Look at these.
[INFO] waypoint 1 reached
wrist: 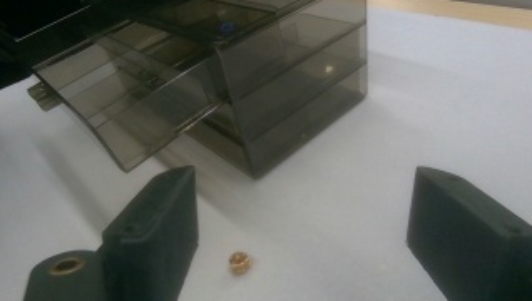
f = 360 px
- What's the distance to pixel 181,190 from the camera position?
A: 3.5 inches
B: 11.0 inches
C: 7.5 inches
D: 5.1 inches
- A
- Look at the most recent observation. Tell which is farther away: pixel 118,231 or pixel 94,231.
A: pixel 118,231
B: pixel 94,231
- B
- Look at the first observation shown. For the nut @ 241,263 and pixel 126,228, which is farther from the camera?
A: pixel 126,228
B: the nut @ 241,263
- B
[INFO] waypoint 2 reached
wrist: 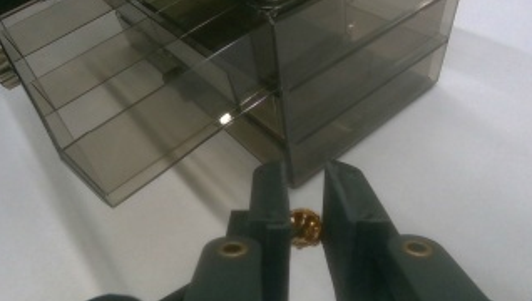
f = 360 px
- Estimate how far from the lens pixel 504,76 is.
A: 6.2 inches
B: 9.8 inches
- B
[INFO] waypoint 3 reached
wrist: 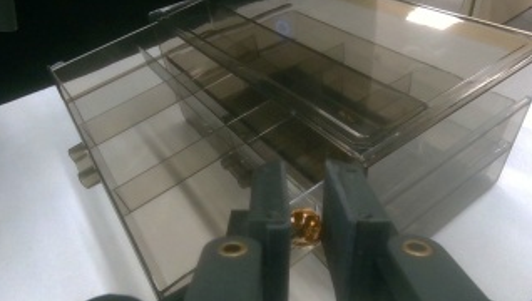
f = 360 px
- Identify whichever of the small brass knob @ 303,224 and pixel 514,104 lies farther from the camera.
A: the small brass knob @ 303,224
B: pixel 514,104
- B
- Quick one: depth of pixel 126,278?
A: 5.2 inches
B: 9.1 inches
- B
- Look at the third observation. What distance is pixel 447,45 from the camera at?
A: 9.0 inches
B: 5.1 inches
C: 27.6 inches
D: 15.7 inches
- A
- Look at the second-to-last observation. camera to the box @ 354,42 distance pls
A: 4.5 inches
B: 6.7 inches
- B
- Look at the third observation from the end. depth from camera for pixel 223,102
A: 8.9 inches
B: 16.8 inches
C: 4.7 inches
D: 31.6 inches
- A
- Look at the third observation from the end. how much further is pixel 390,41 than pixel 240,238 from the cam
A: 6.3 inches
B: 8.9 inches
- A
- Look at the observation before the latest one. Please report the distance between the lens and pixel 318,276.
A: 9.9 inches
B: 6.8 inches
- B
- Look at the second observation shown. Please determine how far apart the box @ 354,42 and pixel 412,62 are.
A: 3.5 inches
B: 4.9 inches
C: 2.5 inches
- C
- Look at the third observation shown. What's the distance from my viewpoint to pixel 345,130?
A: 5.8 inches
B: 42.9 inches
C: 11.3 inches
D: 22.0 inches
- A
